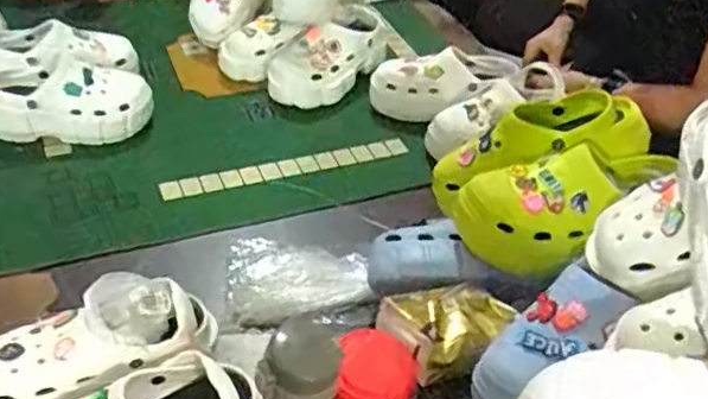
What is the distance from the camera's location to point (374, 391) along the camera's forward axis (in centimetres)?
66.0

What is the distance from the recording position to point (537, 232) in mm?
764

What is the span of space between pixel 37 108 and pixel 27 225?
174mm

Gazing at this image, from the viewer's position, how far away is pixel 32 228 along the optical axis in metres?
1.035

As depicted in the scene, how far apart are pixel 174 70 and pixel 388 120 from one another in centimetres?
38.5

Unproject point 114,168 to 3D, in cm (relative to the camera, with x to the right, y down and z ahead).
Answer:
(-35.5, -4.7, 103.3)

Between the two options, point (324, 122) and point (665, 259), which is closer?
point (665, 259)

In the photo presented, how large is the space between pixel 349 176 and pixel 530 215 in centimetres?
38.5

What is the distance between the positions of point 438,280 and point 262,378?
0.285m

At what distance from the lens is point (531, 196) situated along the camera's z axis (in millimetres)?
767

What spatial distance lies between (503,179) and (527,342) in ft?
0.636

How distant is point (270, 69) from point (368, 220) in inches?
13.02

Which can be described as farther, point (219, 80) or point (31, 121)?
point (219, 80)

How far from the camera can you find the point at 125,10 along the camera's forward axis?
55.17 inches

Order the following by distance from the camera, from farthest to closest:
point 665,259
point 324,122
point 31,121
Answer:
point 324,122 > point 31,121 > point 665,259

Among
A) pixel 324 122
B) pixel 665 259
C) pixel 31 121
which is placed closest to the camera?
pixel 665 259

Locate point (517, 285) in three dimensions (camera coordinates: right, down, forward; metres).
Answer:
(0.178, 0.094, 0.783)

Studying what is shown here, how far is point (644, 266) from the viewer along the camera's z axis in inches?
26.26

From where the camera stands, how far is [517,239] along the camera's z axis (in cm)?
77.2

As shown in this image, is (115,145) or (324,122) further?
(324,122)

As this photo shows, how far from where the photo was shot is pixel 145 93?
3.463 ft

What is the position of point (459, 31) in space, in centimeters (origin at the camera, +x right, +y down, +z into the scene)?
(22.0, -35.2, 150.7)

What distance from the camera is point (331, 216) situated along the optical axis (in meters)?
1.032
